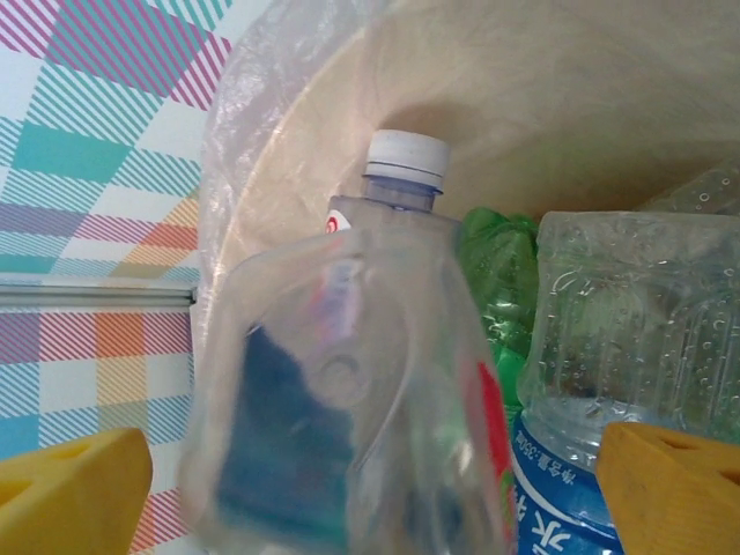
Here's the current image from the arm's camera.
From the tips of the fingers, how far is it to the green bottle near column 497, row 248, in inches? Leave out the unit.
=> 4.4
